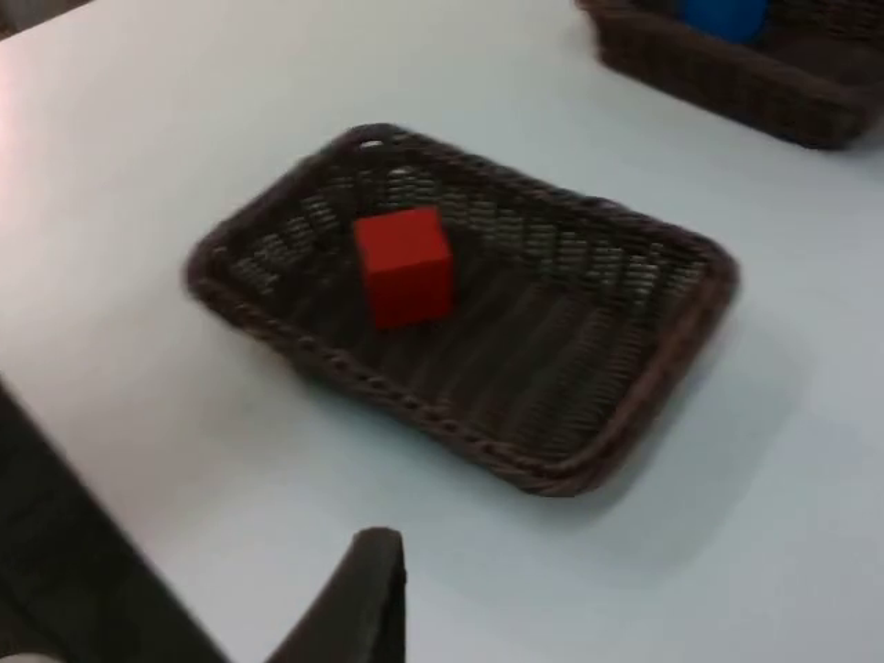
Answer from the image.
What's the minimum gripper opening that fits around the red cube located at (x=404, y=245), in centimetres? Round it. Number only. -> 5
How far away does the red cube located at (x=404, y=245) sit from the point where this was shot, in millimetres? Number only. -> 497
